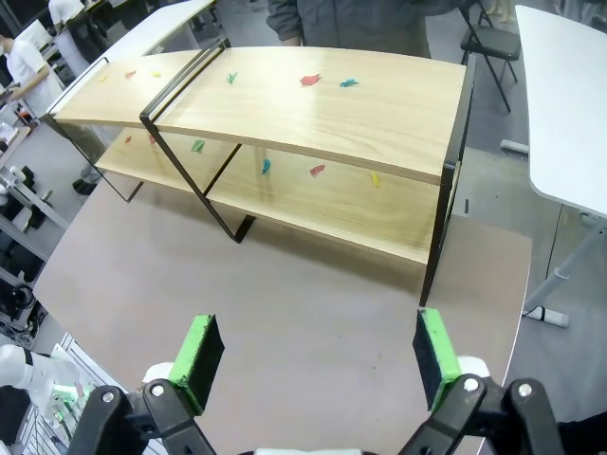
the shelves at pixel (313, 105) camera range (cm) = 37.1
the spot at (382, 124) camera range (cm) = 33.2
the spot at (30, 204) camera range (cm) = 241.0
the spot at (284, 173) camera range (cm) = 57.1
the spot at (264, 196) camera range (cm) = 55.8
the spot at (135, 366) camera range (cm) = 62.5
